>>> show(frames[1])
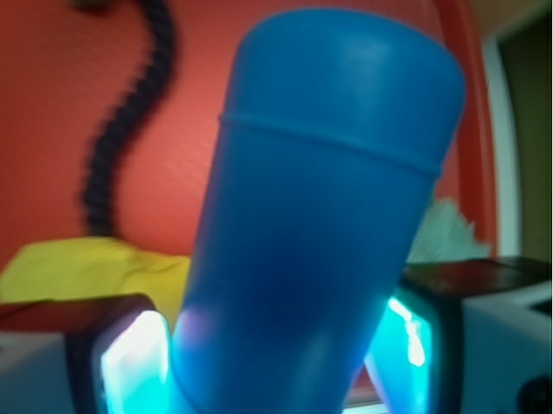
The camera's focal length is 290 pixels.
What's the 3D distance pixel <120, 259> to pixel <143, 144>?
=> 7.1 centimetres.
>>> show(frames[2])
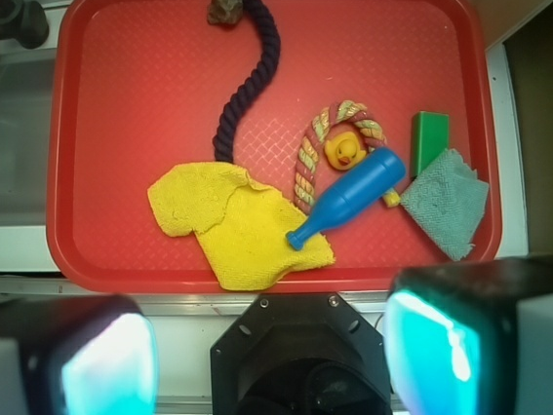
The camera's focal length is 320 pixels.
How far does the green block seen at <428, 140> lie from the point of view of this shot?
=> 29.2 centimetres.
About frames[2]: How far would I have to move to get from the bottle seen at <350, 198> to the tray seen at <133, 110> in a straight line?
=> 21.8 centimetres.
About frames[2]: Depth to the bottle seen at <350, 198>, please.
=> 26.6 centimetres.
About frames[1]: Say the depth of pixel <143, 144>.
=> 17.5 centimetres.
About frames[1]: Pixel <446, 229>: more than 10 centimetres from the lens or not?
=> Yep.
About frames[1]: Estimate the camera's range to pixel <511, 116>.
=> 19.4 centimetres.
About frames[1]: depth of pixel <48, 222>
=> 16.9 centimetres.
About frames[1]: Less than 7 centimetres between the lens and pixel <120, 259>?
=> Nope.
